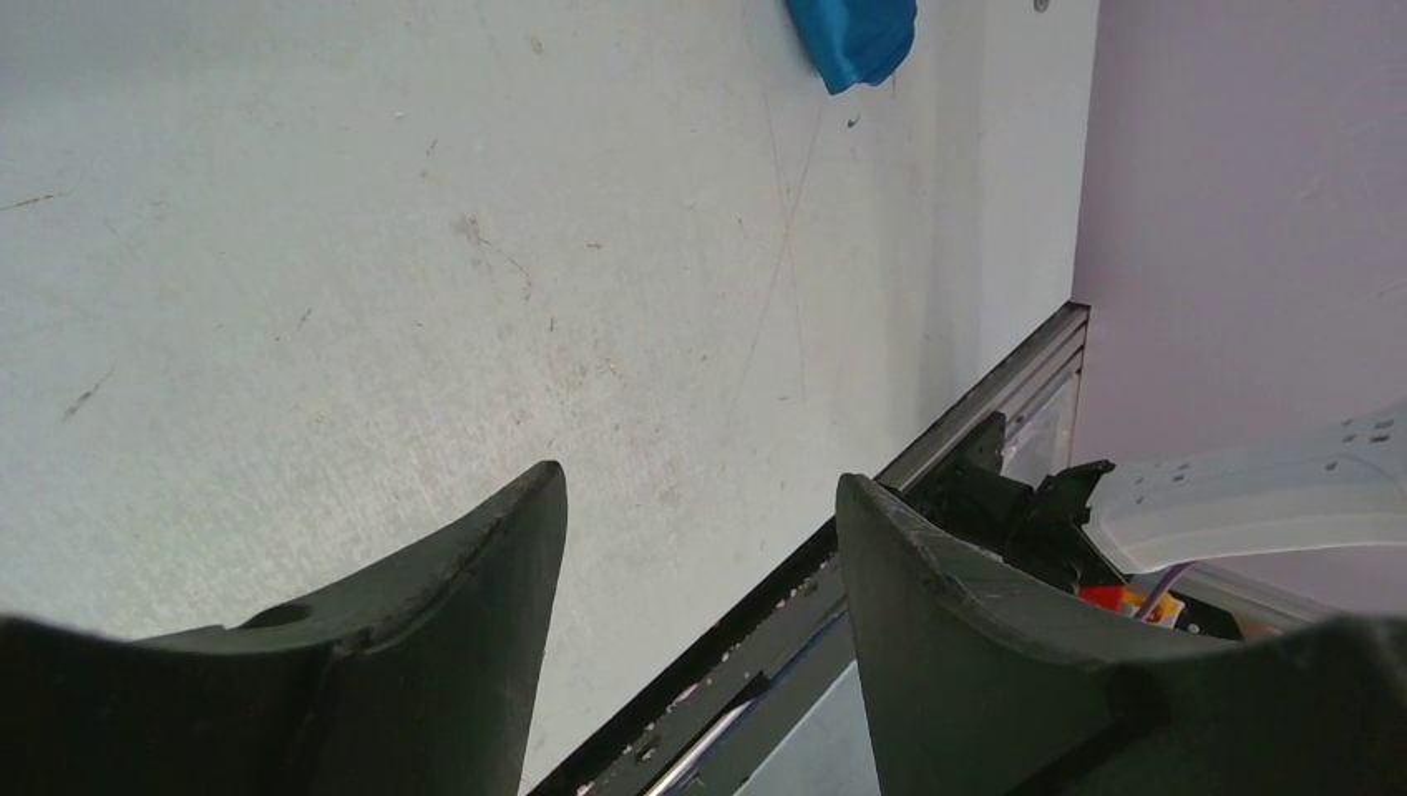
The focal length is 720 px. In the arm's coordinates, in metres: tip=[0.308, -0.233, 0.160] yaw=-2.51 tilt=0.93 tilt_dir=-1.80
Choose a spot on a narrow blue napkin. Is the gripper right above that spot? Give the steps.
Narrow blue napkin: pixel (856, 32)
Where the gripper would land: (399, 355)
Gap right in the picture ≈ 0.223 m
Gap up in the picture ≈ 0.122 m
Picture right, in the arm's axes = (cos(yaw), sin(yaw)) = (cos(-2.51), sin(-2.51)) = (-0.807, -0.590)
Picture up, in the arm's axes = (-sin(yaw), cos(yaw)) = (0.590, -0.807)
Move = gap right · picture right + gap up · picture up = 0.223 · (-0.807, -0.590) + 0.122 · (0.590, -0.807) = (-0.108, -0.230) m
Goal = tip + move = (0.308, -0.233) + (-0.108, -0.230) = (0.200, -0.463) m
Length of the move = √((-0.108)² + (-0.230)²) = 0.254 m
Lined up (within 0.02 m)? 0.254 ≥ 0.02, so no
